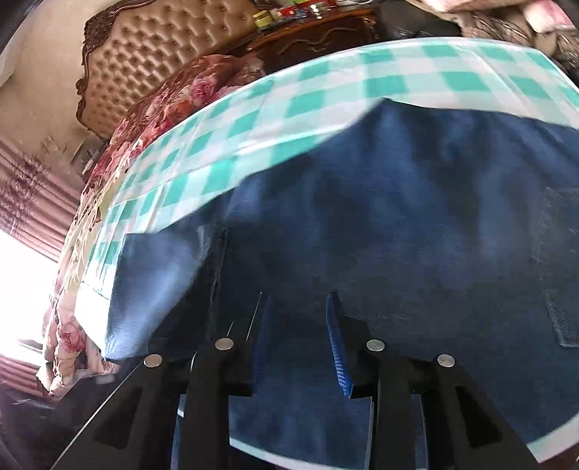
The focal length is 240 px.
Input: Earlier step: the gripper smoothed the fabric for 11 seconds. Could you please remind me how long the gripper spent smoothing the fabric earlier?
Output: The gripper spent 11 seconds smoothing the fabric.
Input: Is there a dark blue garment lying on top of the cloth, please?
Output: Yes, a dark blue garment is lying on the cloth.
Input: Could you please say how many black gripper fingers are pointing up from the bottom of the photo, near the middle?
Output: Two fingers
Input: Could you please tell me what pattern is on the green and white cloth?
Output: Checked (gingham)
Input: distance from camera to the pants at (410, 238)? Round it.
Output: 6 in.
